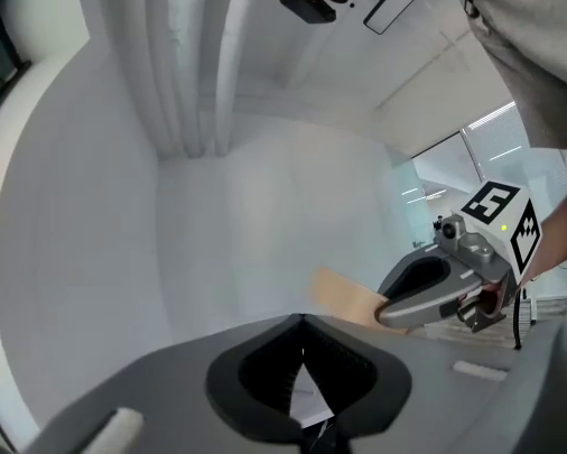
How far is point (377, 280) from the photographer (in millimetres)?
1417

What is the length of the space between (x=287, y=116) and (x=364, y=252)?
4.820ft

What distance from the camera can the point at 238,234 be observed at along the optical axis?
3.758 ft

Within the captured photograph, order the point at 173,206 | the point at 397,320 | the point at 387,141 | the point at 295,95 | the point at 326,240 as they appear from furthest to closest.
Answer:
the point at 387,141 → the point at 295,95 → the point at 326,240 → the point at 173,206 → the point at 397,320

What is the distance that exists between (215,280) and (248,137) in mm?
1108

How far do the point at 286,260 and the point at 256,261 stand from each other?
0.217 metres

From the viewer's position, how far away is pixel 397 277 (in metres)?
0.172

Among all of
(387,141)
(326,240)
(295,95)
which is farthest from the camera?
(387,141)

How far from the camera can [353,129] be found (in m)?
1.696

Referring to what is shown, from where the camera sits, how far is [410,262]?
17.3 centimetres

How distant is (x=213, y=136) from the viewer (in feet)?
3.578

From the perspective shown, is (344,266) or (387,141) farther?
(387,141)

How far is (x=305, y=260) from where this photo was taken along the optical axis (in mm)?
1247

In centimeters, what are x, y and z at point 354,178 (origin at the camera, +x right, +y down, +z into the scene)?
(69.3, -48.2, 155.0)

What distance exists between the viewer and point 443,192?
7.976ft

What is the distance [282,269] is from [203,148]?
1052 millimetres

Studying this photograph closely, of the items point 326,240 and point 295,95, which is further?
point 295,95

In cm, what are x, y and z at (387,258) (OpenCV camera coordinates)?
(104.0, 31.6, 150.7)

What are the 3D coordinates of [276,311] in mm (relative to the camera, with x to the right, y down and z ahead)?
(-59, 590, 1118)

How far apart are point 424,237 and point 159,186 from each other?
111.37 inches

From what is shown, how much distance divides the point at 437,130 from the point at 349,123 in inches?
50.24

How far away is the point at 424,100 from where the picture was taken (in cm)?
140.6

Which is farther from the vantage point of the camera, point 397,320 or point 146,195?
point 146,195
